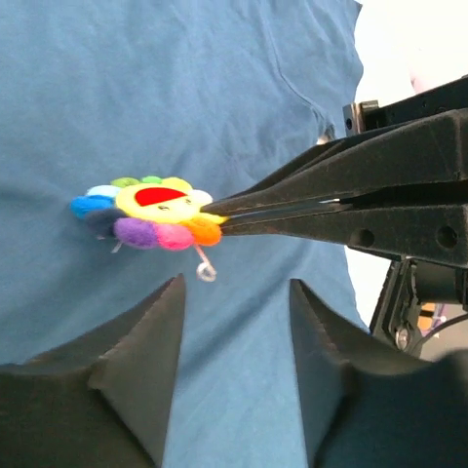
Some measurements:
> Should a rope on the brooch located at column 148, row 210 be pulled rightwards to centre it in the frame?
yes
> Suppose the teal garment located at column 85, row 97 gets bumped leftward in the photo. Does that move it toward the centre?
no
